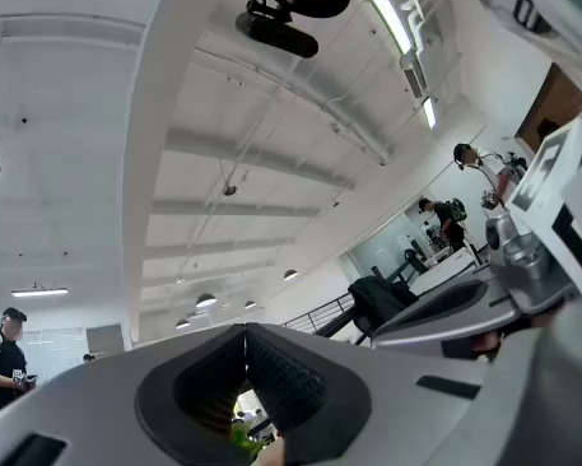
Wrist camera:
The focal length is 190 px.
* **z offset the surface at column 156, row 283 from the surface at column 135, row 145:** 3.90 meters
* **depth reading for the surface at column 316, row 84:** 2.40 meters
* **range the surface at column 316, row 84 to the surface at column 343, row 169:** 2.94 meters
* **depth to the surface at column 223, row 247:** 5.32 meters
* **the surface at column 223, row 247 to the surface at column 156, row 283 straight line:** 2.34 meters
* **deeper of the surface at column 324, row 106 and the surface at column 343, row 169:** the surface at column 343, row 169
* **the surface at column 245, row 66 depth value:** 1.65 meters
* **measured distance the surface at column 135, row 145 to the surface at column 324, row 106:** 2.83 meters
